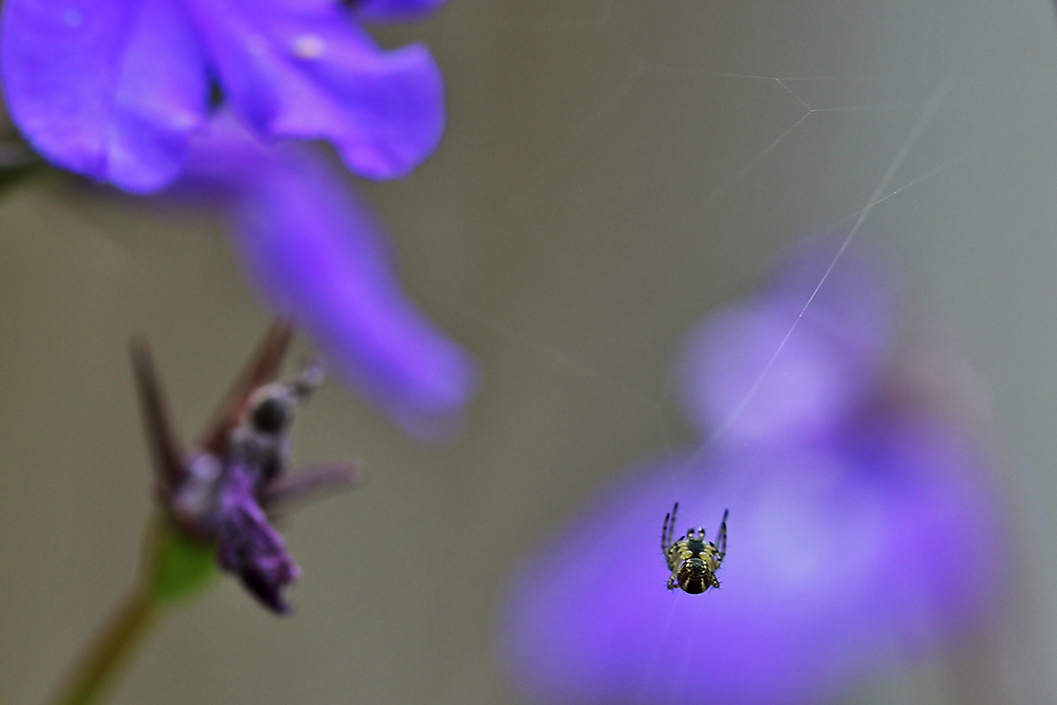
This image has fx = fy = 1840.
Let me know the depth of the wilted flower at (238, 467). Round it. 8 cm
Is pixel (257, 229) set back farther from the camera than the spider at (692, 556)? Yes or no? yes
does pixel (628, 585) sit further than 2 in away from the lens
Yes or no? yes
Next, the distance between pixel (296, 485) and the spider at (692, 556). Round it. 2 cm
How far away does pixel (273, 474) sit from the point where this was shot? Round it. 8 cm
